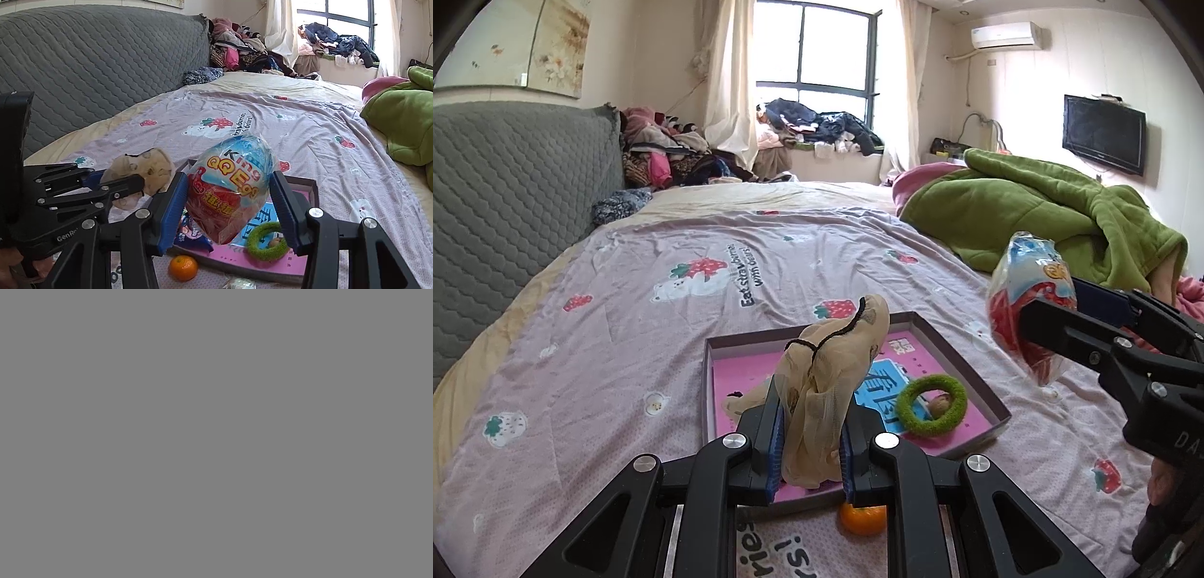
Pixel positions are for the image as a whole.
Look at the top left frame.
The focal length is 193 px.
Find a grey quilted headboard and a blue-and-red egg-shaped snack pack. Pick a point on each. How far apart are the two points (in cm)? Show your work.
Grey quilted headboard: at (91, 64), depth ≈ 67.9 cm
Blue-and-red egg-shaped snack pack: at (232, 186), depth ≈ 10.5 cm
Difference across the image ≈ 71.2 cm
Depth difference = 67.9 - 10.5 = 57.4 cm
Total distance = √(difference across the image² + depth difference²) = √(71.2² + 57.4²) = 91.5 cm
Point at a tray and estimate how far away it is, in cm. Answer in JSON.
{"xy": [313, 189], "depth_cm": 36.3}
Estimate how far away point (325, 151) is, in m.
0.52
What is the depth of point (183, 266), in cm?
20.6
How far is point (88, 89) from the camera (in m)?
0.68
